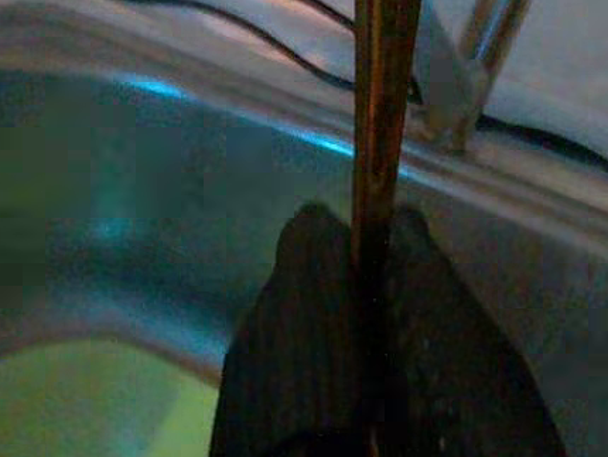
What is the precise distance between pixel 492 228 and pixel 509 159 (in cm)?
6.0

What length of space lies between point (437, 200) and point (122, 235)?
182 millimetres

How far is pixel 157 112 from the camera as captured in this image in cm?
30.5

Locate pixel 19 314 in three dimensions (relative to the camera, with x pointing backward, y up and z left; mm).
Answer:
(-333, -49, 164)

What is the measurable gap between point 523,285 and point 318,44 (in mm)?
190

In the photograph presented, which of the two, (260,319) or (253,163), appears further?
(253,163)

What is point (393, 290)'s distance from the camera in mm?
74

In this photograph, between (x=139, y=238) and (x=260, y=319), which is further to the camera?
(x=139, y=238)

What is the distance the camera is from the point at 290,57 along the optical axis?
361 millimetres

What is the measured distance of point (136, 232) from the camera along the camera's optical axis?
33.7cm

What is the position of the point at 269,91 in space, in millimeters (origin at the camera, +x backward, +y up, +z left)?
(-322, 79, 20)

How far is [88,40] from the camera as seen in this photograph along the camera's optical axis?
317mm

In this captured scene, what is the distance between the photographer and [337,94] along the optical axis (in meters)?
0.345

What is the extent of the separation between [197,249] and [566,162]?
0.756ft

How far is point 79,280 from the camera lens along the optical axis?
0.346 meters

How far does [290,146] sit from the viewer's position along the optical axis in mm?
302

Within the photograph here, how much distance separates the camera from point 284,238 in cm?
8.3

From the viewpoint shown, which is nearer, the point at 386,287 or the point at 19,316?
the point at 386,287

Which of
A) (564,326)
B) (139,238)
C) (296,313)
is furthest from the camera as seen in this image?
(139,238)

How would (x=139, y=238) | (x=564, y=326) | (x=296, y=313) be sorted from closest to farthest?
(x=296, y=313)
(x=564, y=326)
(x=139, y=238)

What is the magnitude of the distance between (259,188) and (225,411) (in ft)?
0.841

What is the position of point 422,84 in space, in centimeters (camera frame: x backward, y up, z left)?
(-27.9, 7.3, -5.9)

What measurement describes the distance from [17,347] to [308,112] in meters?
0.212
